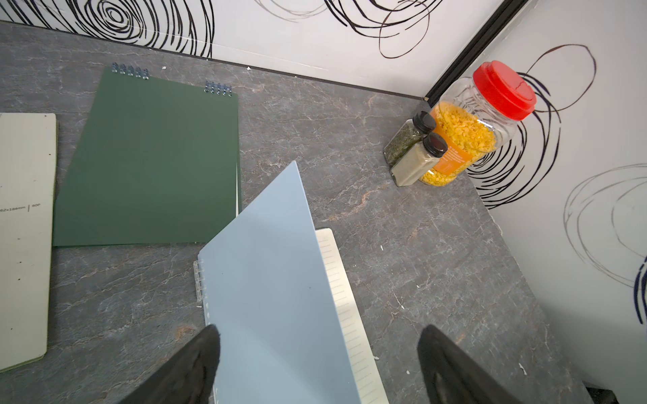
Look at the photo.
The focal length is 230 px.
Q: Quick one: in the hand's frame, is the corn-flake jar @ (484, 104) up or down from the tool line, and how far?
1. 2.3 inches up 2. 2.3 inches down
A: 1. 2.3 inches up
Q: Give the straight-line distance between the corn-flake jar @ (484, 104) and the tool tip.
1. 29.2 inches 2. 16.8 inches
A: 2. 16.8 inches
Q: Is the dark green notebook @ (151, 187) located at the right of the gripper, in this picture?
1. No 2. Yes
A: 1. No
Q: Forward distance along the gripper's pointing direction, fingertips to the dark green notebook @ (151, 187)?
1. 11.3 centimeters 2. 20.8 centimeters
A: 2. 20.8 centimeters
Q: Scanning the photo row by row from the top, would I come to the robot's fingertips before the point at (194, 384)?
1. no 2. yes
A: 2. yes
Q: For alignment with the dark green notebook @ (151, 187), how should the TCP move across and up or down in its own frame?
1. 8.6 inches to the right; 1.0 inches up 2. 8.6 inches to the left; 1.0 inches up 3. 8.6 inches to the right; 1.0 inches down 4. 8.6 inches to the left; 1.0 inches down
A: 4. 8.6 inches to the left; 1.0 inches down
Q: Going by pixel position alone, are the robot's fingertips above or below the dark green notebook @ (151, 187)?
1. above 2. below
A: 2. below
